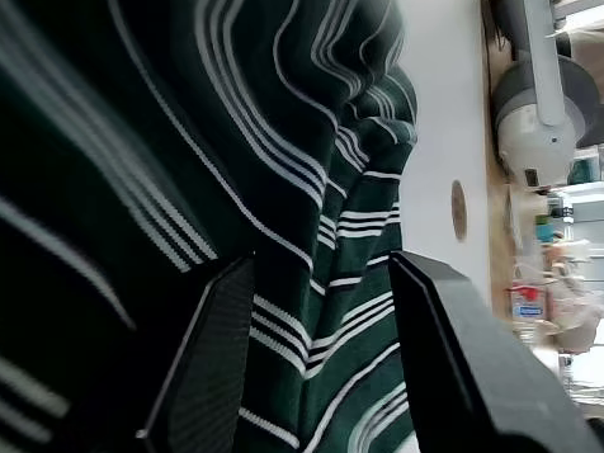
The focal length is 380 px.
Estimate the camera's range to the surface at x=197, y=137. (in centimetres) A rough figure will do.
Approximately 10 centimetres.

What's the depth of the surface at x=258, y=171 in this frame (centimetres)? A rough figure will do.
Approximately 11 centimetres.

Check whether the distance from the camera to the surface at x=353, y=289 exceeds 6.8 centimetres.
Yes.

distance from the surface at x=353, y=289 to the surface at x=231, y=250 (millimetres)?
Approximately 59 millimetres.

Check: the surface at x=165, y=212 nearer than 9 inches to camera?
Yes.

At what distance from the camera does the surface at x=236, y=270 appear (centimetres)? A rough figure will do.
Approximately 9 centimetres.

